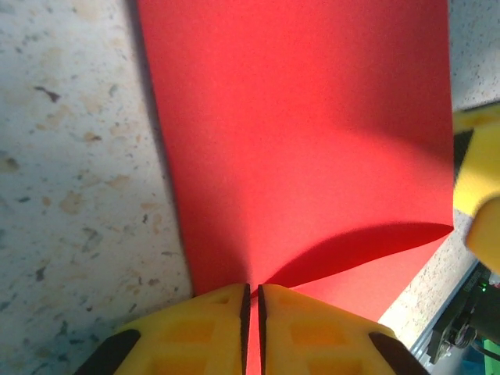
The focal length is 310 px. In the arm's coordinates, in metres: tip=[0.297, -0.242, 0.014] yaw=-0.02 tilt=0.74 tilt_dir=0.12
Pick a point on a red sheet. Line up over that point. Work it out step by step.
Red sheet: at (305, 111)
Going straight down, the gripper lands at: (252, 297)
Gap right in the picture ~ 0.020 m
Gap up in the picture ~ 0.054 m
Picture right, in the arm's axes = (cos(yaw), sin(yaw)) = (cos(-0.02), sin(-0.02)) = (1.000, -0.020)
Picture up, in the arm's axes = (-sin(yaw), cos(yaw)) = (0.020, 1.000)
Move = gap right * picture right + gap up * picture up = 0.020 * (1.000, -0.020) + 0.054 * (0.020, 1.000) = (0.021, 0.054) m
Goal = tip + move = (0.297, -0.242) + (0.021, 0.054) = (0.318, -0.188) m
Distance to move = sqrt(0.021**2 + 0.054**2) = 0.058 m
Lined up before the move (within 0.02 m)? 0.058 >= 0.02, so no
